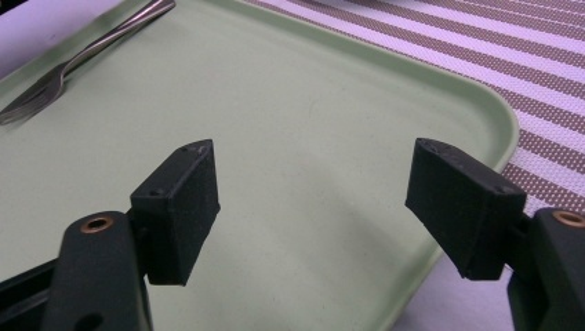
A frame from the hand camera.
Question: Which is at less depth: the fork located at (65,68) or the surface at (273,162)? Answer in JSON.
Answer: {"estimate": "surface at (273,162)"}

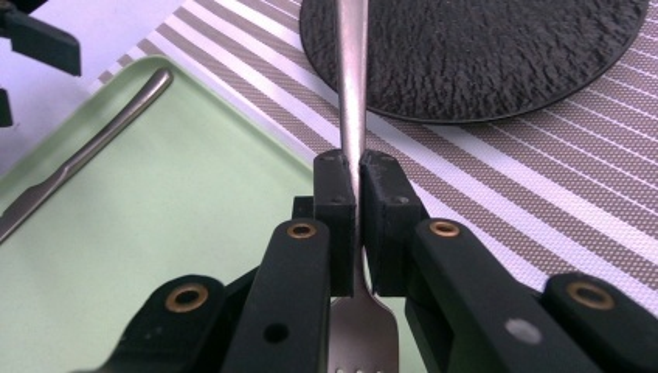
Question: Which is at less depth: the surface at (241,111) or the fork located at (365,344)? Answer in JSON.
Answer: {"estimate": "fork located at (365,344)"}

